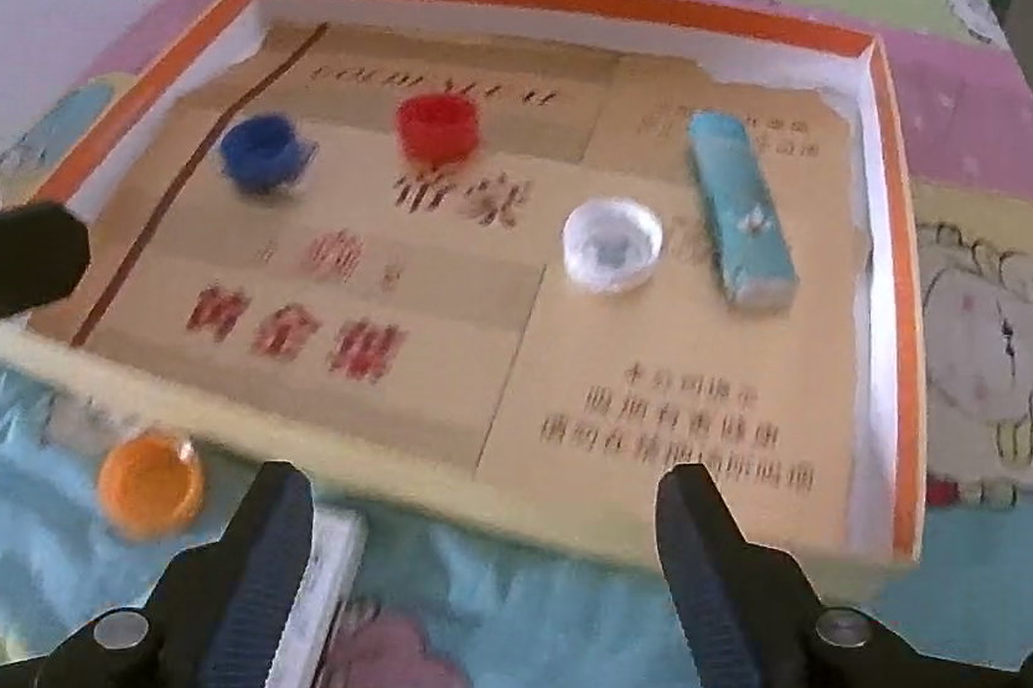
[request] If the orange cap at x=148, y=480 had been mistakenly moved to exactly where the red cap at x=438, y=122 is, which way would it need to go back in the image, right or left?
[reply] left
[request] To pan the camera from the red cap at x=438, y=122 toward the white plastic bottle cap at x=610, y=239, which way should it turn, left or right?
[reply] right
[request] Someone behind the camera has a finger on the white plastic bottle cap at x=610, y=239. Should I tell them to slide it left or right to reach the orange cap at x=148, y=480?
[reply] left
